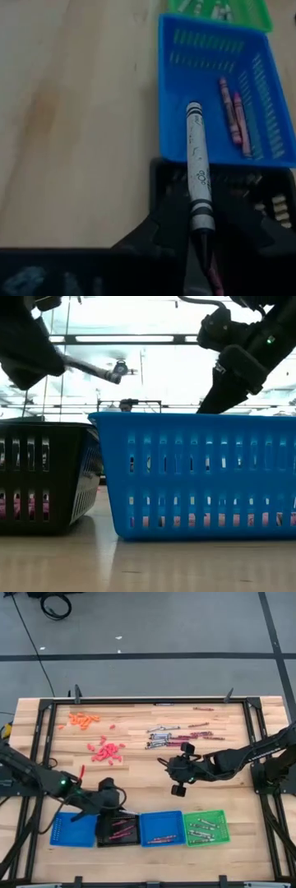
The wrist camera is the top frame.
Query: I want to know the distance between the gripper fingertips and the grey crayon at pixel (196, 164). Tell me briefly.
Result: approx 15 millimetres
